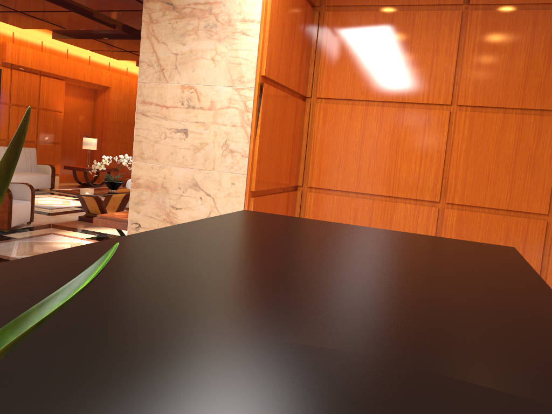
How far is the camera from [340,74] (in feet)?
13.7

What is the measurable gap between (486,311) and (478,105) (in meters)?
3.39

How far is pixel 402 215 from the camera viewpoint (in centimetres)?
405

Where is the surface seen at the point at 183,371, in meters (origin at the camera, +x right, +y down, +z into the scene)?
(-0.09, 0.19, 0.49)

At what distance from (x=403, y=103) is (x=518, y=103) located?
2.87 feet

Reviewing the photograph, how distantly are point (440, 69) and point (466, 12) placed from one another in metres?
0.49

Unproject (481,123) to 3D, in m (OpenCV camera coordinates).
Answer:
(1.64, -0.52, 3.82)

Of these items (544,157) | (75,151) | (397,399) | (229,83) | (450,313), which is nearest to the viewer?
(397,399)

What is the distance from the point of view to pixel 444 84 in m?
3.90

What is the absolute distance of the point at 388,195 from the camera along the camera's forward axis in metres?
4.08

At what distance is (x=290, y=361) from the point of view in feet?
1.76

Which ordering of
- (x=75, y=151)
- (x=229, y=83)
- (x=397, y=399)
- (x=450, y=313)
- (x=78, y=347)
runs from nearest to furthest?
(x=397, y=399) → (x=78, y=347) → (x=450, y=313) → (x=229, y=83) → (x=75, y=151)

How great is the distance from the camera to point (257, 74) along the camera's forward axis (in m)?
3.25

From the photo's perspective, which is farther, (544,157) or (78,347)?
(544,157)

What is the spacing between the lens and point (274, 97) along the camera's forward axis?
11.5 feet

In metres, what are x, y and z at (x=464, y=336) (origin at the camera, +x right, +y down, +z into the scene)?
(0.26, 0.21, 0.67)

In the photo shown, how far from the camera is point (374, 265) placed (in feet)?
3.50

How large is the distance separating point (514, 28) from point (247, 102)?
2198 millimetres

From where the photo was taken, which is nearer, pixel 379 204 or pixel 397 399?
pixel 397 399

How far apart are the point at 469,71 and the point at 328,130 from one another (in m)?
1.24

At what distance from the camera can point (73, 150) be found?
42.8 ft

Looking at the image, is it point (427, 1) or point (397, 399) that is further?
point (427, 1)

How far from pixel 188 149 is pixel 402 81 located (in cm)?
189
